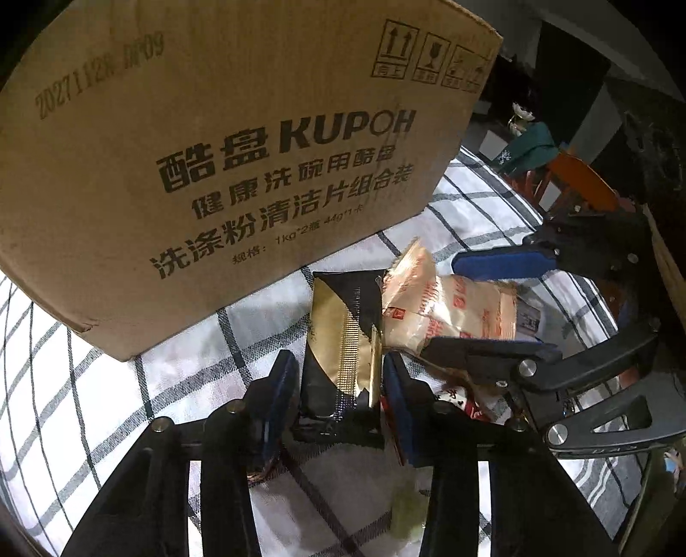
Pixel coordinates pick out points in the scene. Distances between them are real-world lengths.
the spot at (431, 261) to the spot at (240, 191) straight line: 9.5 cm.
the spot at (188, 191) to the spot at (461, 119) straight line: 14.1 cm.
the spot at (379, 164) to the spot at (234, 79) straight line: 8.0 cm.
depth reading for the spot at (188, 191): 6.5 cm.
